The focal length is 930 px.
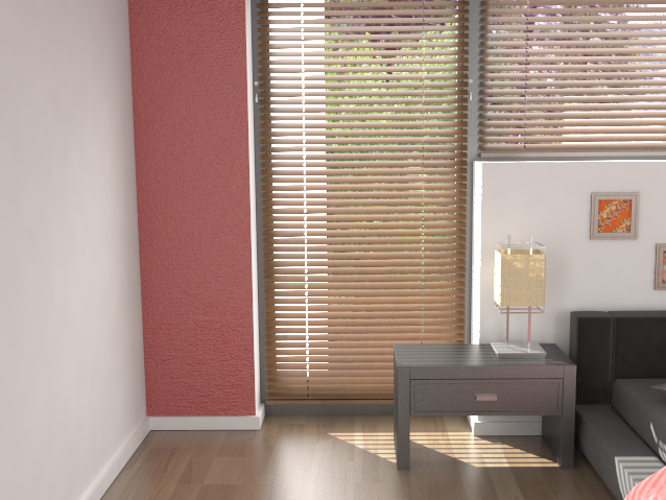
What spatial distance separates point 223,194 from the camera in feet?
13.4

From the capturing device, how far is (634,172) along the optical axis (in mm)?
3929

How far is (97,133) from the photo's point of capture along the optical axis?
11.5 feet

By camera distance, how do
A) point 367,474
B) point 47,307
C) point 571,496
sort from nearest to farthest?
1. point 47,307
2. point 571,496
3. point 367,474

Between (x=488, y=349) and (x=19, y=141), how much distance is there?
2.09 metres

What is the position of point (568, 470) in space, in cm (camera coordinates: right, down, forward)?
(93, 87, 362)

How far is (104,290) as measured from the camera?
357 centimetres

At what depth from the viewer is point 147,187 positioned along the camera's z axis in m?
4.10

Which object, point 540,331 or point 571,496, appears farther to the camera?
point 540,331

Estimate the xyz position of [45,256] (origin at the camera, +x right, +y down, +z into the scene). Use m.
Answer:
(-0.90, 0.02, 2.90)

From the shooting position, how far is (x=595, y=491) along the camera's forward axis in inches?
134

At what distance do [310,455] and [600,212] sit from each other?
1607 mm

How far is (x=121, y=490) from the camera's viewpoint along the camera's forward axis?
137 inches

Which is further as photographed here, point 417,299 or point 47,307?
point 417,299

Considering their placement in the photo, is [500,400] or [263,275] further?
[263,275]

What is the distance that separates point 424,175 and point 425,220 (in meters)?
0.21

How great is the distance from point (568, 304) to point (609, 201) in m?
0.47

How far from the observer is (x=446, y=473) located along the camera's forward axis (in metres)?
3.60

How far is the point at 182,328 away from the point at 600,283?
1.86 m

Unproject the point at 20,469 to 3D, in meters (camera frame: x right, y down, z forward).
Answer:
(-0.90, 0.63, 2.65)

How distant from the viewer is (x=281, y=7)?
13.6ft

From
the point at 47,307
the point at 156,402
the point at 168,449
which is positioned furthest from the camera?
the point at 156,402

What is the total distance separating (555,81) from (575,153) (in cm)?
33
